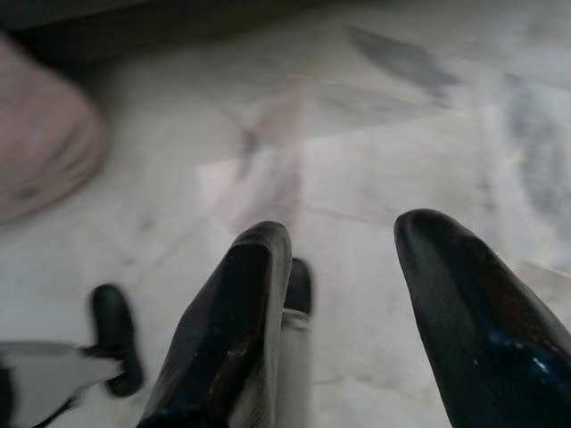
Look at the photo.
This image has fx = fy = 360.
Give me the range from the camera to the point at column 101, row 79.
approx. 33.0 inches

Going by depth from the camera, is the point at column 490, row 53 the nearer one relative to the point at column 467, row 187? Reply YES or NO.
NO

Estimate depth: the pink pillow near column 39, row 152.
approx. 18.7 inches

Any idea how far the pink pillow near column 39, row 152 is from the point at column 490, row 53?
approx. 34.6 inches

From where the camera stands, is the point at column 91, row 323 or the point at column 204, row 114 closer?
the point at column 91, row 323

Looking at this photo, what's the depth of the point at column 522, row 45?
approx. 31.4 inches

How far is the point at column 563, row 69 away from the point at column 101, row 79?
approx. 40.2 inches

